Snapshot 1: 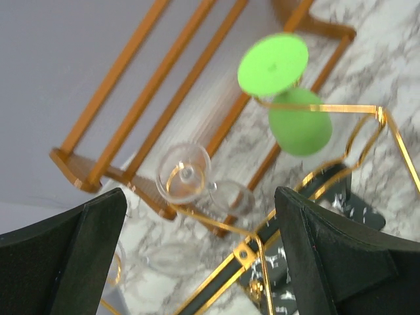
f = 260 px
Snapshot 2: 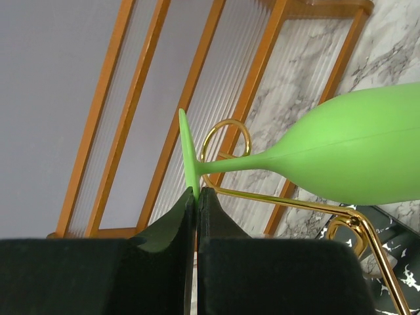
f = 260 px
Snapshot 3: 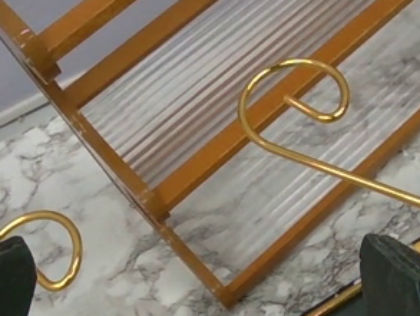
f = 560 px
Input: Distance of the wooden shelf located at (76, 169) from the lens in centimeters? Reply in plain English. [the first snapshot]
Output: It's 34.2cm away.
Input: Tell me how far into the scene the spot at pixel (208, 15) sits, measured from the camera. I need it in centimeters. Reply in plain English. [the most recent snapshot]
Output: 52.0cm or so.
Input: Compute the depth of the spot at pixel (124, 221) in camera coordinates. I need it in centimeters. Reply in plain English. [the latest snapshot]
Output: Roughly 57.7cm from the viewpoint.
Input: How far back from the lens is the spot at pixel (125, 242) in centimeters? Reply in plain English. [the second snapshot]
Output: I'd estimate 3.4cm.
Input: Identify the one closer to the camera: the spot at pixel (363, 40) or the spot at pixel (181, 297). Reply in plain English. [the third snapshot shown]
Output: The closer one is the spot at pixel (363, 40).
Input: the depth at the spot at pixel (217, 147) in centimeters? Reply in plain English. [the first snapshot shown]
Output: Somewhere near 42.0cm.
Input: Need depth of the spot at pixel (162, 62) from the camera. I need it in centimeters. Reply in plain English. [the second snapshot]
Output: Close to 43.1cm.
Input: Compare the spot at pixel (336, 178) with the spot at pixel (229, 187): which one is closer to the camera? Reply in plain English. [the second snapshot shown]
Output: Closer: the spot at pixel (336, 178)
